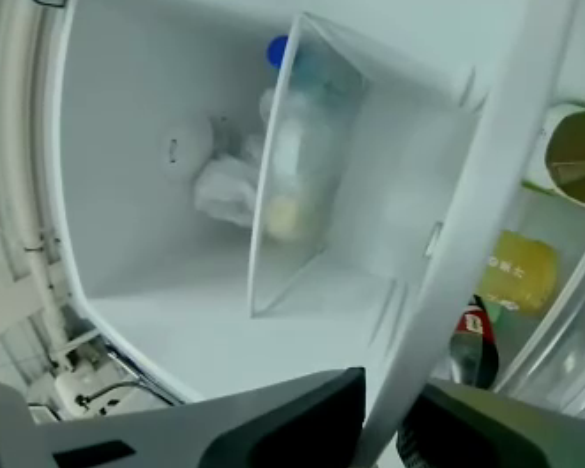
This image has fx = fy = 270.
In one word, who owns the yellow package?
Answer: Unknown
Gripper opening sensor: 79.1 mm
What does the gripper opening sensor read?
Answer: 79.1 mm
From where this photo was taken, how far away is the surface at <327, 53>, in cm? A rough figure will do.
Answer: 33
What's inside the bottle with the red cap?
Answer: The visible cap is blue, not red.
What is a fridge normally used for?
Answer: It keeps food and drinks cold so they stay fresh.
What distance is the strip at <515, 135> from the camera at, in cm? A rough figure will do.
Answer: 4
Is the surface at <271, 336> less than 20 cm from the camera? Write 1 for yes and 0 for no.
Answer: 0
